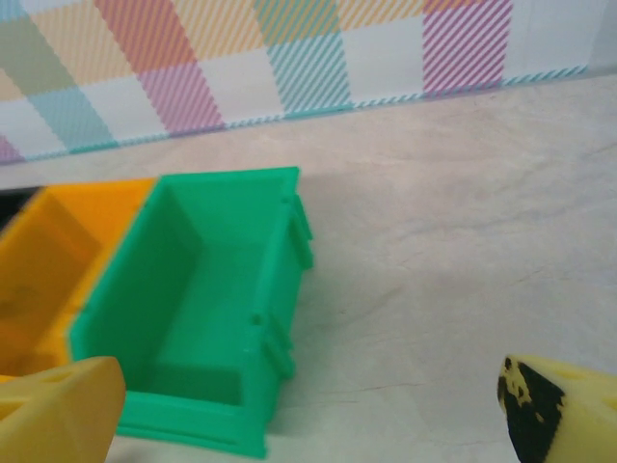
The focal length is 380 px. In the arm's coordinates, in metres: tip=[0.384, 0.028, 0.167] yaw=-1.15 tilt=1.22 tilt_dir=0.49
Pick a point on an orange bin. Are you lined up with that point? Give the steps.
Orange bin: pixel (59, 245)
Spot straight below the gripper: below the picture
Gap right in the picture ≈ -0.255 m
Gap up in the picture ≈ 0.191 m
Picture right, in the arm's axes = (cos(yaw), sin(yaw)) = (cos(-1.15), sin(-1.15)) = (0.408, -0.913)
Picture up, in the arm's axes = (-sin(yaw), cos(yaw)) = (0.913, 0.408)
Move = gap right × picture right + gap up × picture up = -0.255 × (0.408, -0.913) + 0.191 × (0.913, 0.408) = (0.070, 0.311) m
Target = tip + move = (0.384, 0.028) + (0.070, 0.311) = (0.454, 0.339) m
Length of the move = √(0.070² + 0.311²) = 0.319 m
Lined up (within 0.02 m)? 0.319 ≥ 0.02, so no
